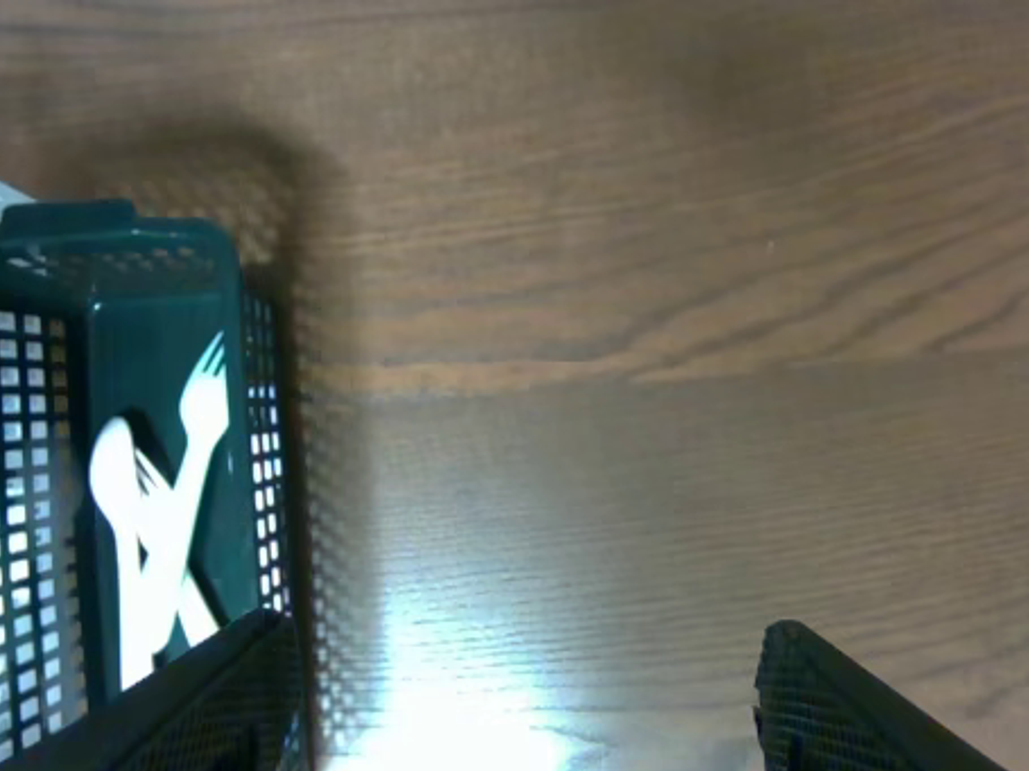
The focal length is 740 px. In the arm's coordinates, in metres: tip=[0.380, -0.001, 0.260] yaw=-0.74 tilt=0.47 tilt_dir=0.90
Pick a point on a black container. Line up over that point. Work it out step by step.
Black container: pixel (84, 297)
Going straight down, the gripper lands at: (545, 495)
Offset right in the picture ≈ -0.226 m
Offset up in the picture ≈ 0.097 m
Picture right, in the arm's axes = (cos(yaw), sin(yaw)) = (cos(-0.74), sin(-0.74)) = (0.738, -0.674)
Picture up, in the arm's axes = (-sin(yaw), cos(yaw)) = (0.674, 0.738)
Move = offset right · picture right + offset up · picture up = -0.226 · (0.738, -0.674) + 0.097 · (0.674, 0.738) = (-0.101, 0.224) m
Target = tip + move = (0.380, -0.001) + (-0.101, 0.224) = (0.279, 0.223) m
Length of the move = √((-0.101)² + 0.224²) = 0.246 m
Lined up to begin with (within 0.02 m)? 0.246 ≥ 0.02, so no
